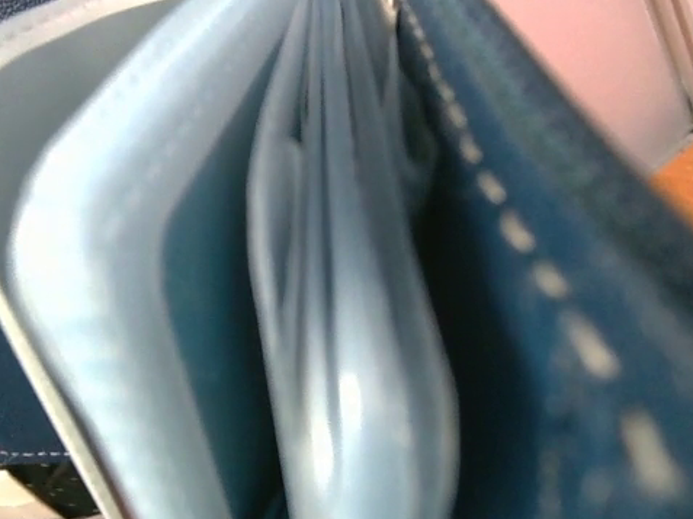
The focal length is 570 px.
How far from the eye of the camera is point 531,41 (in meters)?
0.679

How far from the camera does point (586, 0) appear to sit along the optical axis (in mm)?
680

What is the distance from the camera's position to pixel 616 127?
75.5 centimetres

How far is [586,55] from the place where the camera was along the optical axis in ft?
2.316

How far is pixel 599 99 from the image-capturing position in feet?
2.405

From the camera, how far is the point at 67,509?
307 millimetres

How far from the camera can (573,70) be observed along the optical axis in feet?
2.322
